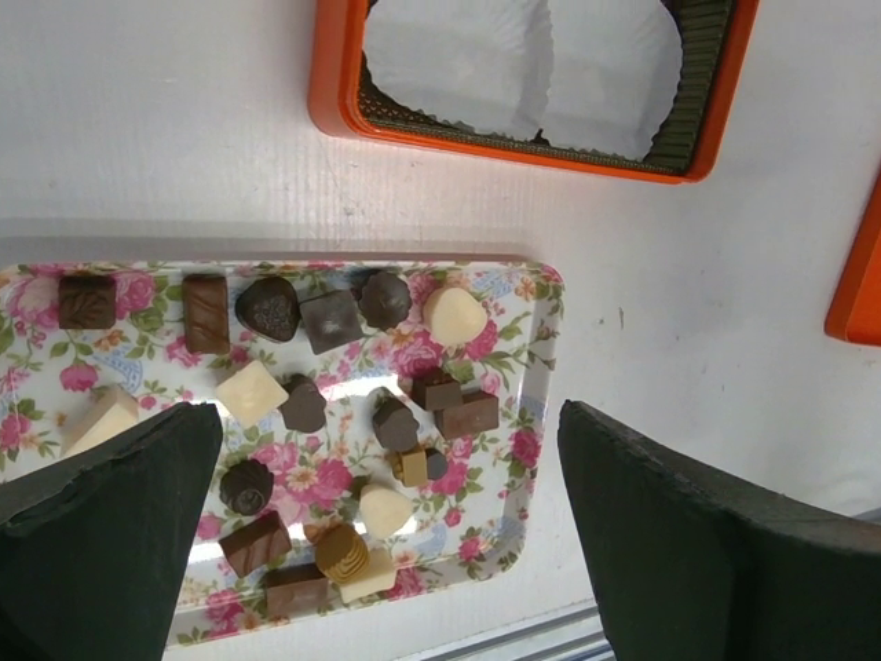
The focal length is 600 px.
If I draw an arrow from the brown ridged insert to the gripper, does it point right or left?
Left.

Compared with the spot now at the image centre, does the flowered tray at (43, 365) slip out of the picture later or earlier when the camera turns right?
Earlier.

